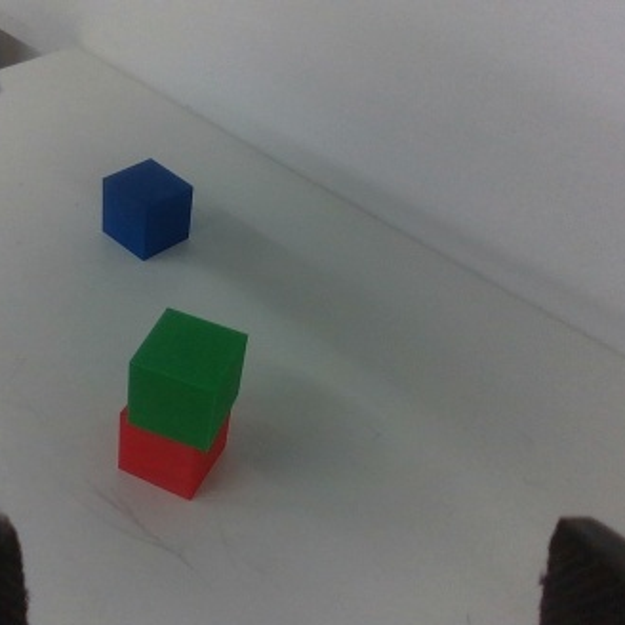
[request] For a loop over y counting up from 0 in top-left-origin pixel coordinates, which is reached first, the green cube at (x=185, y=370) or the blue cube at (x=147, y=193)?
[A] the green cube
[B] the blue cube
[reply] B
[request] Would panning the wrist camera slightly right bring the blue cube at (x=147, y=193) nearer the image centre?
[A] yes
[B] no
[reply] B
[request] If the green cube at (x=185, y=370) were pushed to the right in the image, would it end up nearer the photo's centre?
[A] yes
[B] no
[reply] A
